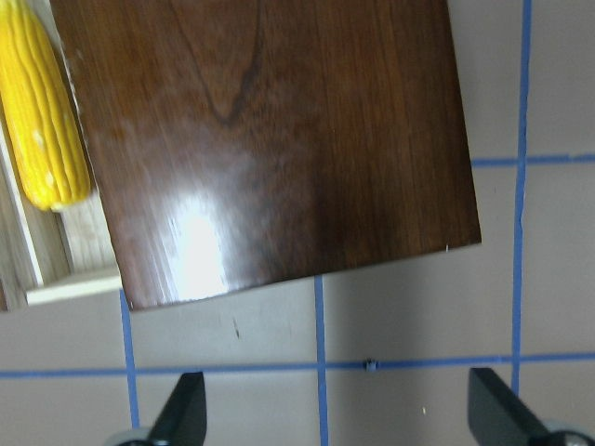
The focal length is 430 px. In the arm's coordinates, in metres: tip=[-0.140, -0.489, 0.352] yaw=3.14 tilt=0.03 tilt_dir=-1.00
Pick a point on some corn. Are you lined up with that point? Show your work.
Corn: at (38, 111)
Where the gripper would land: (317, 245)
Error right in the picture ≈ -0.220 m
Error up in the picture ≈ 0.135 m
Picture right, in the arm's axes = (cos(yaw), sin(yaw)) = (cos(3.14), sin(3.14)) = (-1.000, 0.002)
Picture up, in the arm's axes = (-sin(yaw), cos(yaw)) = (-0.002, -1.000)
Move = error right · picture right + error up · picture up = -0.220 · (-1.000, 0.002) + 0.135 · (-0.002, -1.000) = (0.220, -0.135) m
New position = tip + move = (-0.140, -0.489) + (0.220, -0.135) = (0.080, -0.624) m
Distance to move = √(0.220² + (-0.135)²) = 0.258 m
Lined up (within 0.02 m)? 0.258 ≥ 0.02, so no
